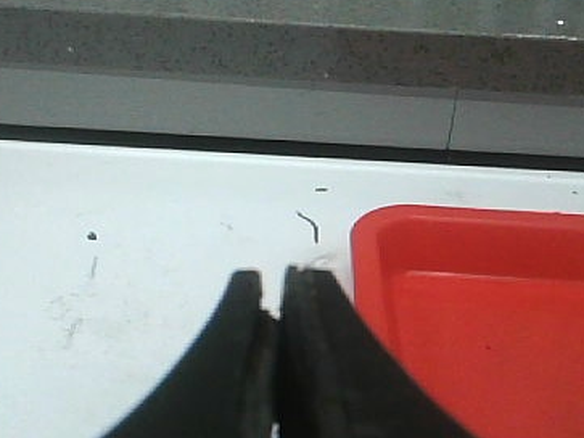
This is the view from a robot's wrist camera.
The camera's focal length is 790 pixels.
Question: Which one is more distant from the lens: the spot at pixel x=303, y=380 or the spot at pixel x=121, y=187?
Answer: the spot at pixel x=121, y=187

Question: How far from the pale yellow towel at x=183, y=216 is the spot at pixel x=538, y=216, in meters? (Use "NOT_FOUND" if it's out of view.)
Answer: NOT_FOUND

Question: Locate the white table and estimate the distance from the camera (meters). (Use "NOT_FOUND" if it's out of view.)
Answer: x=13, y=280, 0.414m

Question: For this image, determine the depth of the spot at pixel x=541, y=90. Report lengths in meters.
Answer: 0.521m

